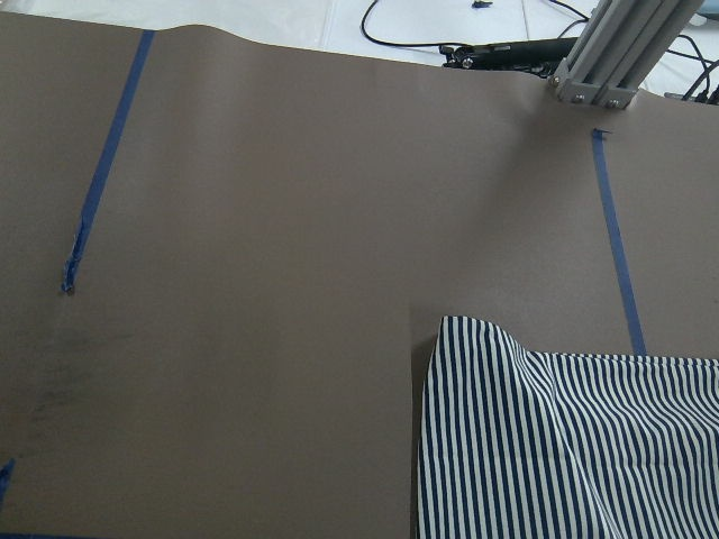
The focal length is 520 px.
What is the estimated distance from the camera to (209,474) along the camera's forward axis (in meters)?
0.303

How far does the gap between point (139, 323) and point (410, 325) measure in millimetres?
180

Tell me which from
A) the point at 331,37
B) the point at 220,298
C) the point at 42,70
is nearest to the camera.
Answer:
the point at 220,298

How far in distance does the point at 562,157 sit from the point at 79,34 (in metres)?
0.428

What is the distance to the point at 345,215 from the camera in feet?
1.297

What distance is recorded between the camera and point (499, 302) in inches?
14.84

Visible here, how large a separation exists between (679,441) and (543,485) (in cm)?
10.2

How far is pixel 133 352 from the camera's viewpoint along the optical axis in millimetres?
330

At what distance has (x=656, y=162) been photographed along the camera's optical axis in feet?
1.502

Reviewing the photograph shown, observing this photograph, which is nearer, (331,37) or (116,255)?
(116,255)

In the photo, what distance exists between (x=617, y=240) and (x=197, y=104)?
1.167ft

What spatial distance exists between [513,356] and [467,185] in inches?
5.71

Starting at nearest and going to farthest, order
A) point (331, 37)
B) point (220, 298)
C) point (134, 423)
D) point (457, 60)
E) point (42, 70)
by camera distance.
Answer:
1. point (134, 423)
2. point (220, 298)
3. point (42, 70)
4. point (457, 60)
5. point (331, 37)

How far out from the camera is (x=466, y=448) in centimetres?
32.4

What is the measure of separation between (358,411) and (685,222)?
12.47 inches

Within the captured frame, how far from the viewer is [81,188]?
37.9cm

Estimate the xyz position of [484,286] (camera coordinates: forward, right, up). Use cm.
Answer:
(38.2, 9.2, -1.1)

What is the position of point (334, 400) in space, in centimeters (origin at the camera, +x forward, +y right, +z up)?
(33.1, -1.6, -8.2)

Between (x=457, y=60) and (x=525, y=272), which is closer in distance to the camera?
(x=525, y=272)

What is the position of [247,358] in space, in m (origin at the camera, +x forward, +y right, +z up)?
(0.337, -0.072, -0.056)

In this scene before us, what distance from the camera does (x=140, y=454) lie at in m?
0.304

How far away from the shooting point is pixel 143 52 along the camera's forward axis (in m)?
0.445

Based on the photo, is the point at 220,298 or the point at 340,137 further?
the point at 340,137
